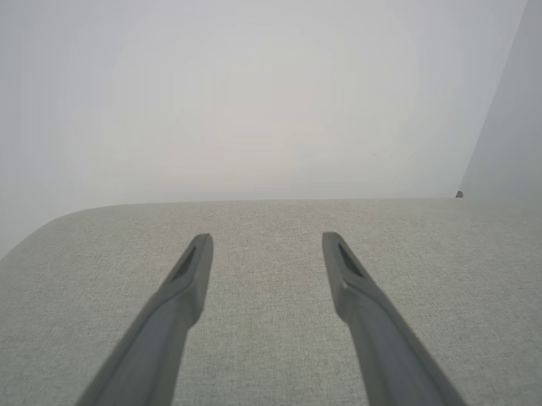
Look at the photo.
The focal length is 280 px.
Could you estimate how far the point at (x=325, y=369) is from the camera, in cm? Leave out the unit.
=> 21.0
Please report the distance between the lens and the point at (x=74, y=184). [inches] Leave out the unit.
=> 25.0
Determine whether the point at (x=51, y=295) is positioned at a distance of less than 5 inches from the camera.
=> No
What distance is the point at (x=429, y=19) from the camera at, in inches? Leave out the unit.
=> 20.0
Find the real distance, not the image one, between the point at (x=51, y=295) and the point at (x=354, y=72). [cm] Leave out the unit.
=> 59.8
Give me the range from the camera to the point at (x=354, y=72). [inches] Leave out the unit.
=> 21.7
